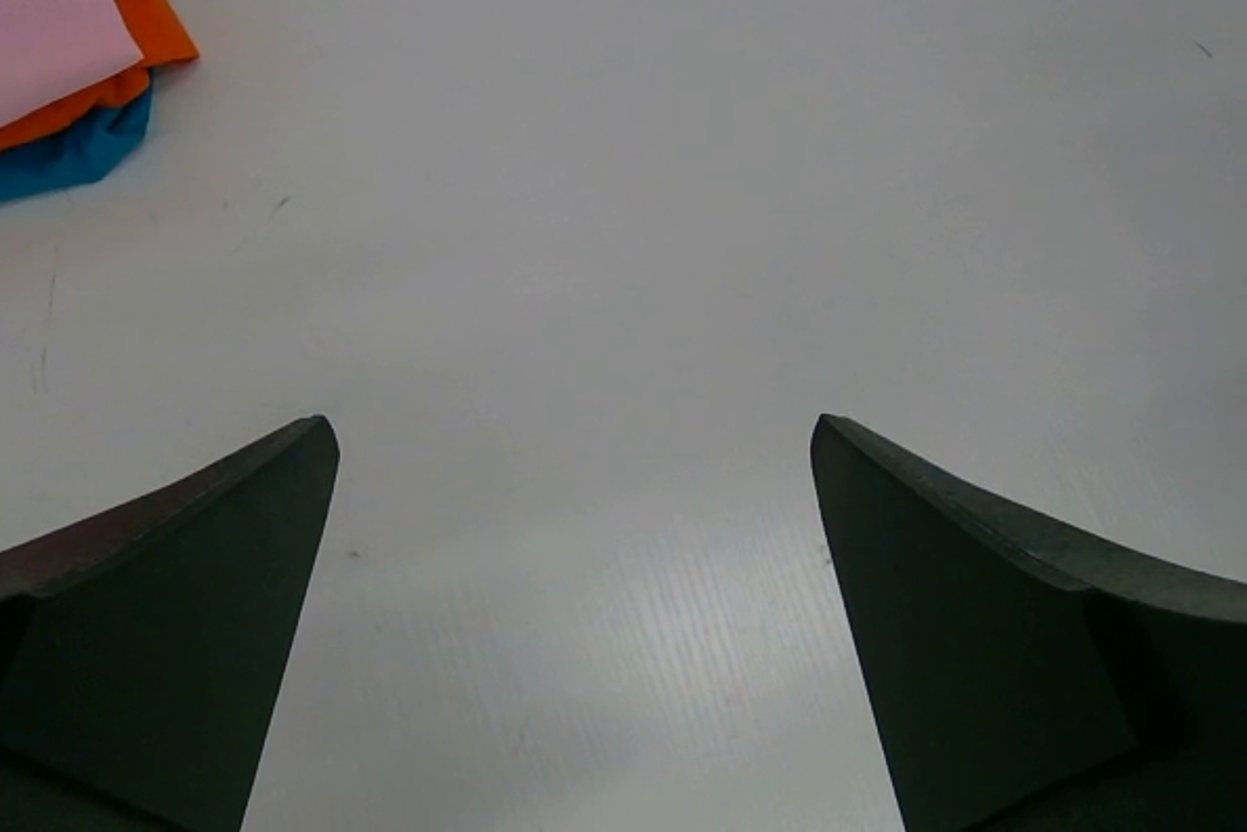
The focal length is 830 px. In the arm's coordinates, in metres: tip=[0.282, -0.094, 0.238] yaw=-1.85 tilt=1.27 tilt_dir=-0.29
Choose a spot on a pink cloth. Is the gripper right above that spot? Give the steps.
Pink cloth: at (13, 24)
Spot straight below the gripper: (557, 576)
Gap right in the image ≈ -0.251 m
Gap up in the image ≈ 0.233 m
Image right, in the arm's axes = (cos(yaw), sin(yaw)) = (cos(-1.85), sin(-1.85)) = (-0.276, -0.961)
Image up, in the arm's axes = (-sin(yaw), cos(yaw)) = (0.961, -0.276)
Move = gap right × image right + gap up × image up = -0.251 × (-0.276, -0.961) + 0.233 × (0.961, -0.276) = (0.293, 0.177) m
Goal = tip + move = (0.282, -0.094) + (0.293, 0.177) = (0.575, 0.083) m
Length of the move = √(0.293² + 0.177²) = 0.342 m
Lined up (within 0.02 m)? 0.342 ≥ 0.02, so no
